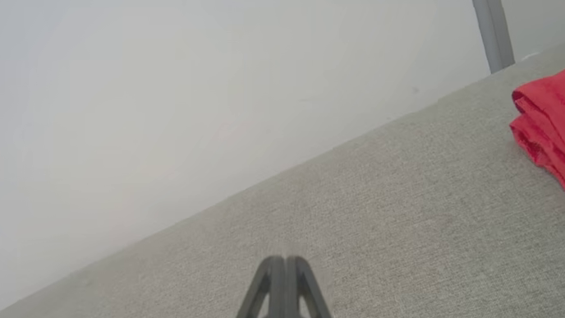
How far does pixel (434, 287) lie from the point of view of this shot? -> In camera coordinates, pixel (434, 287) has a depth of 21.6 cm.
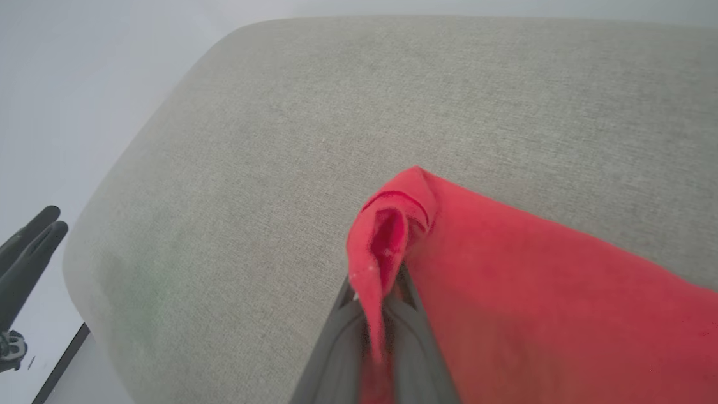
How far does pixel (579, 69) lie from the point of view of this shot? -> In camera coordinates, pixel (579, 69) has a depth of 22.6 cm.
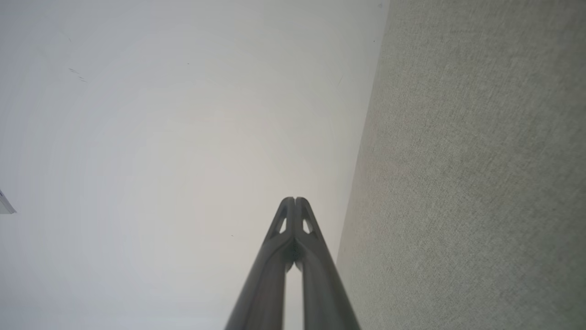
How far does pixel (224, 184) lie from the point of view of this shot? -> In camera coordinates, pixel (224, 184) has a depth of 62.9 cm.
